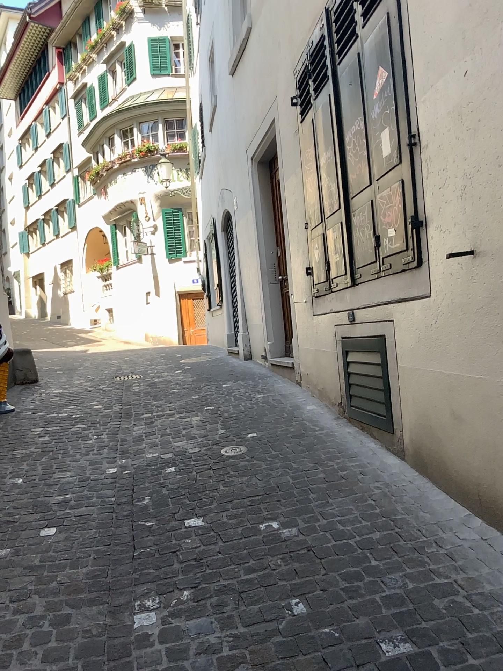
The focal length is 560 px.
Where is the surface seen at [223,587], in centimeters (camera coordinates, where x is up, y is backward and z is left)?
(-105, -232, 12)

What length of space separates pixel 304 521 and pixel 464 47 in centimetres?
229

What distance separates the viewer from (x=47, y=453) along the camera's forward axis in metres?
4.19

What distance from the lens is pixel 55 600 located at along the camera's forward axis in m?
2.31

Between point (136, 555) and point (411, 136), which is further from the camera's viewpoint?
point (411, 136)

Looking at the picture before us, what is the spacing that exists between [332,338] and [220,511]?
6.71ft

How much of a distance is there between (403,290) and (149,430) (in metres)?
2.51

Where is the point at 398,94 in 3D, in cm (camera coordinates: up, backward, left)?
(127, -298, -78)

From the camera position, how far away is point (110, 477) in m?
3.66

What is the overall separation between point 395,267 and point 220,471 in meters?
1.69

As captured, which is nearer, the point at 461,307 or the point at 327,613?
the point at 327,613

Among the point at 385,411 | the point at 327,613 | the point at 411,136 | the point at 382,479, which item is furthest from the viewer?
the point at 385,411

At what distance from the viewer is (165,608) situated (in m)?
2.22

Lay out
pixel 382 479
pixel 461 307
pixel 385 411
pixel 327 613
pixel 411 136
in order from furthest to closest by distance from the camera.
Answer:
pixel 385 411 > pixel 382 479 > pixel 411 136 > pixel 461 307 > pixel 327 613

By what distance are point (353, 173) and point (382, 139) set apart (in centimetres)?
56

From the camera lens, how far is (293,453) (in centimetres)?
381

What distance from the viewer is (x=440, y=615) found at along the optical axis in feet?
6.58

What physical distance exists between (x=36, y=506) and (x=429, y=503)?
219 centimetres

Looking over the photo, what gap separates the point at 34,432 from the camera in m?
4.76

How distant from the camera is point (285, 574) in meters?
2.36

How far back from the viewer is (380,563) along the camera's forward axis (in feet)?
7.77

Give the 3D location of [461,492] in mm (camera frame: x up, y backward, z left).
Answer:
(-798, -2807, -1045)

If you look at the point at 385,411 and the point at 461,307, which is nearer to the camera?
the point at 461,307
